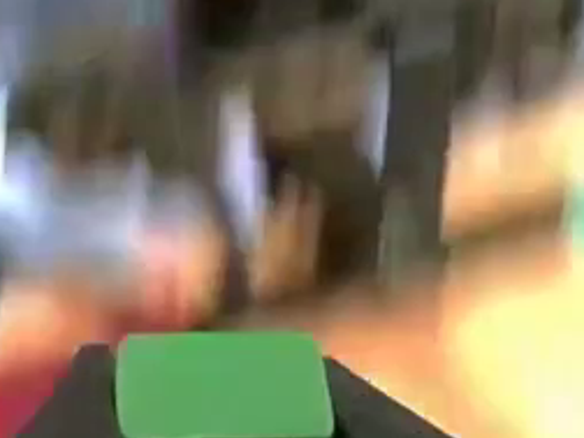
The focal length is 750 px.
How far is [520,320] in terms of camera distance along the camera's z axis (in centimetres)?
67.1

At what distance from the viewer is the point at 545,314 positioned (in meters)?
0.68

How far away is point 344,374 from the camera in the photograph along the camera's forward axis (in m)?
0.10

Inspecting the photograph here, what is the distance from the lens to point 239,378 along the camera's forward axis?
0.09m

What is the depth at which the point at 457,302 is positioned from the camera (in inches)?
27.68

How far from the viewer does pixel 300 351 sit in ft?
0.29

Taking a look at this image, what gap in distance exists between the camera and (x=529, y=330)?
26.01 inches
